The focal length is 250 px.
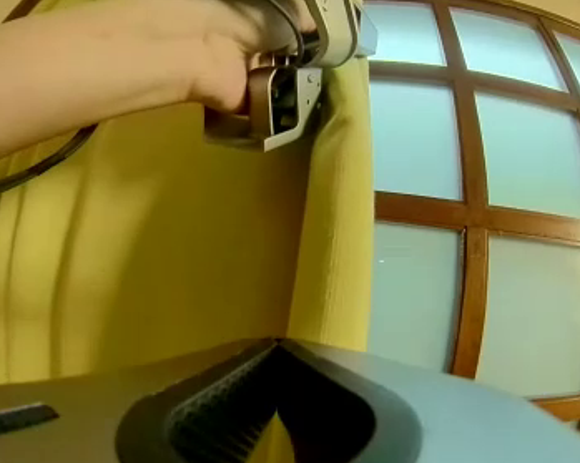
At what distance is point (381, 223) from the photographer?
32.9 cm

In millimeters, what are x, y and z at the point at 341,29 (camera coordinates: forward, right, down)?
(108, 29, -108)

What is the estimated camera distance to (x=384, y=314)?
305 millimetres

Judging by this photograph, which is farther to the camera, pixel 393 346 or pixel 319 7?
pixel 393 346

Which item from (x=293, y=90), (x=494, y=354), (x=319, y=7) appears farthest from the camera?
(x=494, y=354)

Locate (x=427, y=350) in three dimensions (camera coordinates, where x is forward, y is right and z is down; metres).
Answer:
(0.283, 0.173, 0.153)

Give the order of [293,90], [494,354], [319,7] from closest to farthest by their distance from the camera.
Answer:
[319,7]
[293,90]
[494,354]

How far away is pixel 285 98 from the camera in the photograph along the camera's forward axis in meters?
0.137

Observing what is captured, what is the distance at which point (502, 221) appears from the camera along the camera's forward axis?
29.3cm

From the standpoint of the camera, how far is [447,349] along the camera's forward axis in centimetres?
27.8

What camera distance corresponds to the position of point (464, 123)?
0.330 metres

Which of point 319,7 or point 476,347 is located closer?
point 319,7

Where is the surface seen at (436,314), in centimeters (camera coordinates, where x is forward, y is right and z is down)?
(29.1, 18.6, 10.8)

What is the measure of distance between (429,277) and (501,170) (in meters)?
0.203

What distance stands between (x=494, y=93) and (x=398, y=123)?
7.98 inches

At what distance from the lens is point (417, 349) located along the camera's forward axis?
286 mm

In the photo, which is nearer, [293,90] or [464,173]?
[293,90]

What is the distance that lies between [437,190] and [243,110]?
29.9 centimetres

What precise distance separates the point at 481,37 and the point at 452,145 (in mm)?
306

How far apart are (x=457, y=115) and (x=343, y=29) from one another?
0.339 m

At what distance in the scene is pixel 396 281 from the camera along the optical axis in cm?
31.0

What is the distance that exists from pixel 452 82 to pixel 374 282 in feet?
1.212

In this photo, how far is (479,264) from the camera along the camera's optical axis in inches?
11.39
